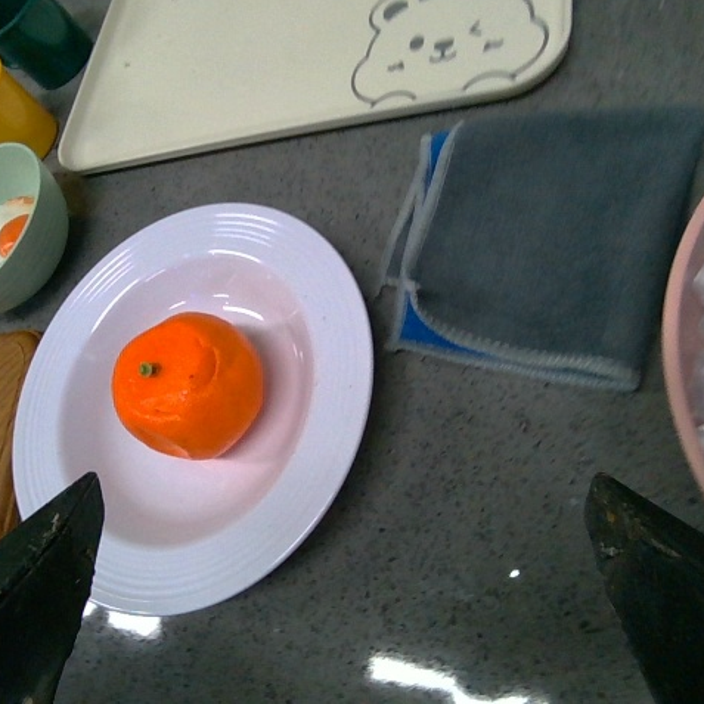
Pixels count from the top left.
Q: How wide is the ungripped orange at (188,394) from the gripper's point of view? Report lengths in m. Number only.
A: 0.071
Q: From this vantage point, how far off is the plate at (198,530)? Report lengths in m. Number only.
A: 0.280
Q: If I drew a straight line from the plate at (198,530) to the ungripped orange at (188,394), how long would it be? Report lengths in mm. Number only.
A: 67
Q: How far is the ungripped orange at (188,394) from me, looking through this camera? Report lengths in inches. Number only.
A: 10.6
